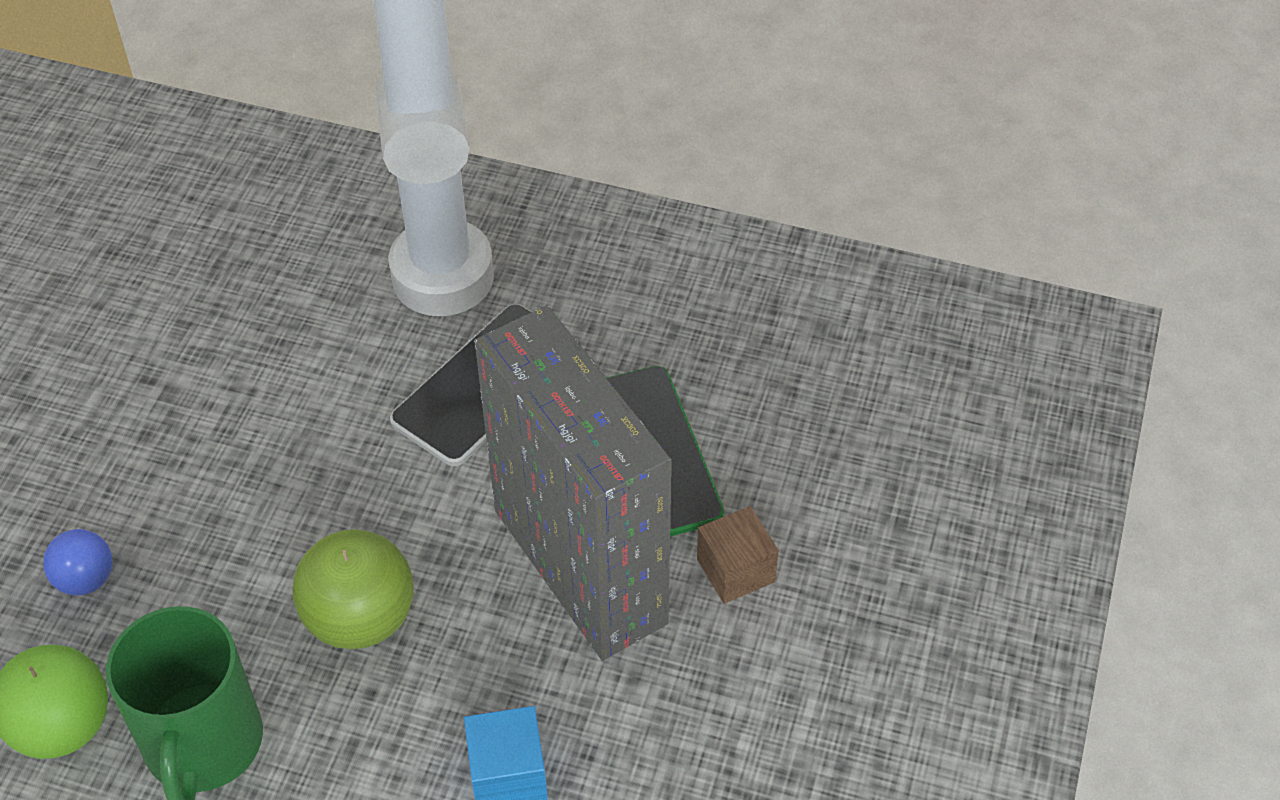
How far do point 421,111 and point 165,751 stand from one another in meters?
0.48

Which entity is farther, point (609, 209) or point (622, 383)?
point (609, 209)

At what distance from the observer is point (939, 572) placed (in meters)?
1.31

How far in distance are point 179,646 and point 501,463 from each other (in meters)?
0.25

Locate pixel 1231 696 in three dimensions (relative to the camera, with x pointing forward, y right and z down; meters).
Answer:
(2.167, 0.711, 0.357)

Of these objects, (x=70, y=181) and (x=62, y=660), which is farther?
(x=70, y=181)

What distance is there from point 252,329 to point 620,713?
455 mm

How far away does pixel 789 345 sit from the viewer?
4.718ft

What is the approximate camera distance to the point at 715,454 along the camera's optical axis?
4.505 feet

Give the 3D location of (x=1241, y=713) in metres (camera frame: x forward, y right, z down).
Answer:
(2.153, 0.719, 0.375)

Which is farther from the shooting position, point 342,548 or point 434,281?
point 434,281

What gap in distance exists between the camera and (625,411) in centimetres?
114.4

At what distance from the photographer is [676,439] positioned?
1372 millimetres

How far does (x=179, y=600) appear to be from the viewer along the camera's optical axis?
129.6 cm

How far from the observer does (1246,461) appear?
237.8cm

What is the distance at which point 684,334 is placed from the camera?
1.45m

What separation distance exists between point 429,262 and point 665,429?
0.767 feet

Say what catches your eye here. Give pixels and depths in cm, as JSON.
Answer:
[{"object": "block", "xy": [506, 755], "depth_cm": 116.9}, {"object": "mug", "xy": [176, 680], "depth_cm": 123.4}]
